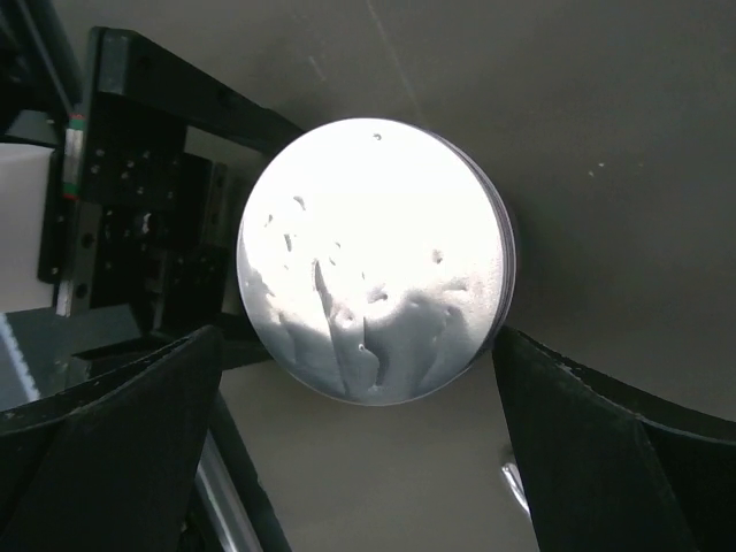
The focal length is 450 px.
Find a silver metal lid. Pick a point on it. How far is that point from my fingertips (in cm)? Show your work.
Where the fingertips would meet: at (356, 341), depth: about 14.9 cm
Silver metal lid: at (376, 258), depth: about 13.0 cm
Ahead = object depth - fingertip depth = 13.0 - 14.9 = -1.9 cm
Right of the fingertips: about 0.6 cm
Down from the fingertips: about -2.6 cm
Straight-line distance = sqrt(ahead^2 + right^2 + down^2) = sqrt((-1.9)^2 + 0.6^2 + (-2.6)^2) = 3.3 cm
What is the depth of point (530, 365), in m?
0.118
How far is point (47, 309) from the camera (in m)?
0.319
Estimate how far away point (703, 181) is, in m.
0.181
